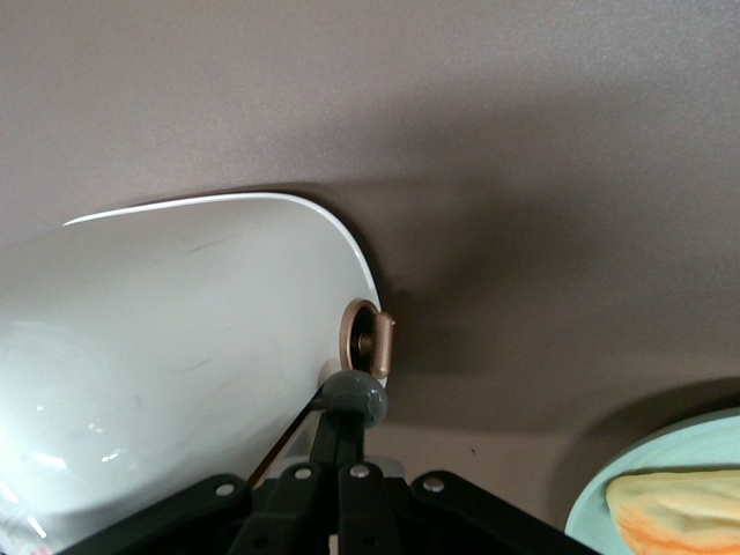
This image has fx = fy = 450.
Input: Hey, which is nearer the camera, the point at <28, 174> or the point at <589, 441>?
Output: the point at <589, 441>
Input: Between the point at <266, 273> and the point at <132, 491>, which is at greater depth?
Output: the point at <266, 273>
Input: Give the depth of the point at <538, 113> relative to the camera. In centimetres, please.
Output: around 17.5 cm
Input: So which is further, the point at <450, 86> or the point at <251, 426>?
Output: the point at <450, 86>
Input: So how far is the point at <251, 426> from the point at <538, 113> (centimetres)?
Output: around 15.5 cm
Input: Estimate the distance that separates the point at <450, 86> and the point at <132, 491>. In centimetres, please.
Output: around 17.6 cm
